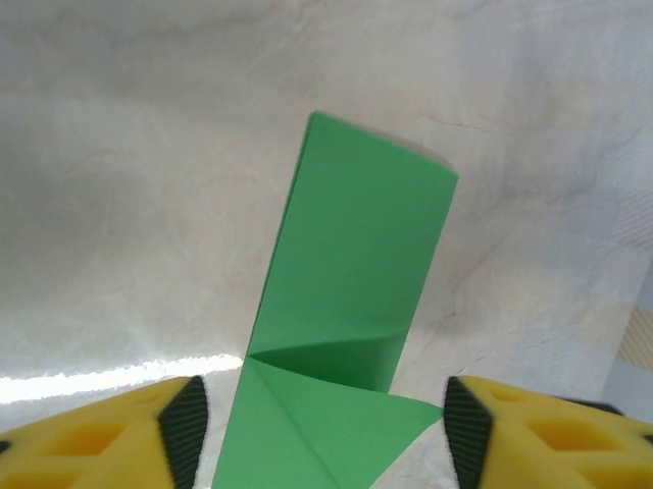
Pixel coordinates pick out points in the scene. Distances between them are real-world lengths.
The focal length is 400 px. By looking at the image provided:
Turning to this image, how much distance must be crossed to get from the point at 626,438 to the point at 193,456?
80 millimetres

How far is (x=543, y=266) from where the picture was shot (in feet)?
1.056

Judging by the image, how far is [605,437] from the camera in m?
0.063

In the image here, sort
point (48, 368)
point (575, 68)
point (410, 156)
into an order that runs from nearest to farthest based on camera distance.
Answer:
1. point (48, 368)
2. point (410, 156)
3. point (575, 68)

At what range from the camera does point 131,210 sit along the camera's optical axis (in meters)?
0.118

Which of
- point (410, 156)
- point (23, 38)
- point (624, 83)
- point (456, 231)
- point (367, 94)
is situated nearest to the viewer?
point (23, 38)

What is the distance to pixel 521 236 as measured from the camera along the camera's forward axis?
0.925 feet

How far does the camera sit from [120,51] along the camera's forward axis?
0.105 meters

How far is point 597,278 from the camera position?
42.2 cm

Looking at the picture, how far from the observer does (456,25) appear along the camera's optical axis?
0.598 ft

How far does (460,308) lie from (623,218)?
0.968 ft

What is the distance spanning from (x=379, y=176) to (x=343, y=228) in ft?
0.091

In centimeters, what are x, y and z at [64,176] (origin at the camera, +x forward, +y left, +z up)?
(10.5, 6.8, 1.8)

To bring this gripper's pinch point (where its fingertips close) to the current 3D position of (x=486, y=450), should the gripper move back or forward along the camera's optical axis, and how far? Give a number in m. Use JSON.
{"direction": "back", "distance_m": 0.021}

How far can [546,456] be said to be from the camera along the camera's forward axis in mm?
57

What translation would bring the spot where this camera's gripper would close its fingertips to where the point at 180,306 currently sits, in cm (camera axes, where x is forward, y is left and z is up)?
(4.3, 4.9, 1.5)

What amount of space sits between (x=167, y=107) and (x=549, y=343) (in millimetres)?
398

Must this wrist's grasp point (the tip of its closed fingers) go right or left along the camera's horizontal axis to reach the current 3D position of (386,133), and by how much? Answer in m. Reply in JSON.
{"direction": "right", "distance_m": 0.028}

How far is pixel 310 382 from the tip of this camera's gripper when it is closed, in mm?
93

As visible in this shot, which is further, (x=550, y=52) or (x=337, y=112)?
(x=550, y=52)

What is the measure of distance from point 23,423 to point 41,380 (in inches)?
0.53

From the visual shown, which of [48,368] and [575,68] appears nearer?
[48,368]

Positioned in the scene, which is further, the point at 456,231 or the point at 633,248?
the point at 633,248

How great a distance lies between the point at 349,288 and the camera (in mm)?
182

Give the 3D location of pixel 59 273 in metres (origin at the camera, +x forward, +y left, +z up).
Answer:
(0.111, 0.073, -0.008)

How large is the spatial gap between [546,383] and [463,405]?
0.403 meters

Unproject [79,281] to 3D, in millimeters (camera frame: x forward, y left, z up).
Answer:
(114, 69, -10)
